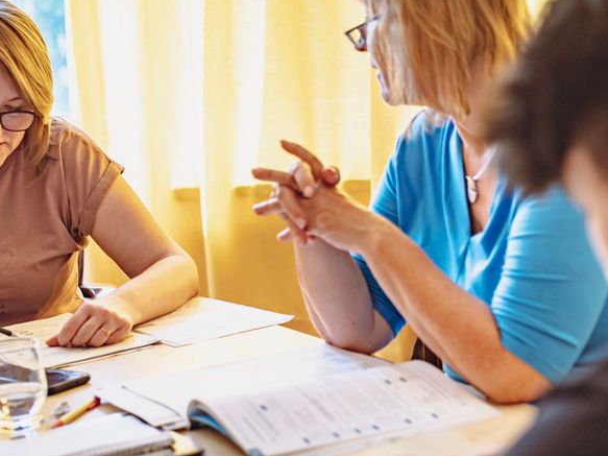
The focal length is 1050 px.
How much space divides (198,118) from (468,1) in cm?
145

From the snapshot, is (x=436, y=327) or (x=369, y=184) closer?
(x=436, y=327)

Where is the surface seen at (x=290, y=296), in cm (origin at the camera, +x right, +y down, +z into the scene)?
(-4, 19, 294)

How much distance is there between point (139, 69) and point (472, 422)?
6.10 ft

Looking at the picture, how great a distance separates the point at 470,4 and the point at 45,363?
2.75ft

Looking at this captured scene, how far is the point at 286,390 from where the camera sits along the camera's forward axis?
1.34 metres

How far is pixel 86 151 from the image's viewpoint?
2.25 metres

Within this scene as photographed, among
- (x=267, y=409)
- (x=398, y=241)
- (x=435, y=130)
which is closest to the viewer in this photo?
(x=267, y=409)

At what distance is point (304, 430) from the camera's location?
1.24 m

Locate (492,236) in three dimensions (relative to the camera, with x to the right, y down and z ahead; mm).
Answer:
(286, 13, 1599)

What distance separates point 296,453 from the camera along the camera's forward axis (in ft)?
3.90

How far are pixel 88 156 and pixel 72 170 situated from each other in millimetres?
52

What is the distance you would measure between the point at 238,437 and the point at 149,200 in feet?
5.86

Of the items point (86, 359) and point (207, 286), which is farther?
point (207, 286)

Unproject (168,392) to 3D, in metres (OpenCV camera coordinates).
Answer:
(-0.18, 0.22, 1.42)

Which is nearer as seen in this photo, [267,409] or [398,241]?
[267,409]

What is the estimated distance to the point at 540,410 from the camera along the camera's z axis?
0.62 meters

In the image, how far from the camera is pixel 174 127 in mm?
2942

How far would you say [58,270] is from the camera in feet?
7.16

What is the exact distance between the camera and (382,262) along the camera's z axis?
1513mm

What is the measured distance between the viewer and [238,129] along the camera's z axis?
287 cm

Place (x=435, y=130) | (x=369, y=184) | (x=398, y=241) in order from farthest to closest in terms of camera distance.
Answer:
(x=369, y=184) > (x=435, y=130) > (x=398, y=241)

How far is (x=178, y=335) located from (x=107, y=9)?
1.37 metres
